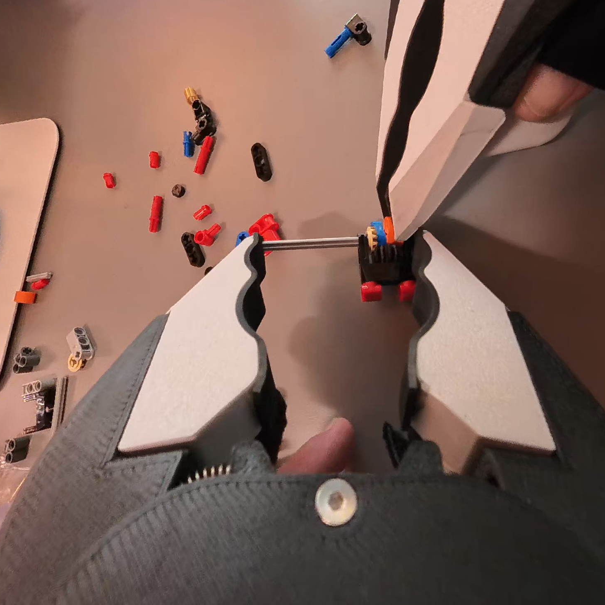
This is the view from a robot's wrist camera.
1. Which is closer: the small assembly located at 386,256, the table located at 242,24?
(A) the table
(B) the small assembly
B
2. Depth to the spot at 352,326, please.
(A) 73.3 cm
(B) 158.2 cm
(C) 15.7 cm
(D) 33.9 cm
C
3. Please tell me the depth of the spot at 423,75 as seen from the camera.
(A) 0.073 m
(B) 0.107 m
B
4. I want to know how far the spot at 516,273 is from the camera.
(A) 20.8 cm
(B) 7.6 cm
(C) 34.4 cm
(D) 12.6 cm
D
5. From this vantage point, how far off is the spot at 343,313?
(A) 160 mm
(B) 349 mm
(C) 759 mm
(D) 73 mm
A
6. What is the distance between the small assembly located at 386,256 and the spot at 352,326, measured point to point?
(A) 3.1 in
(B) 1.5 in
B
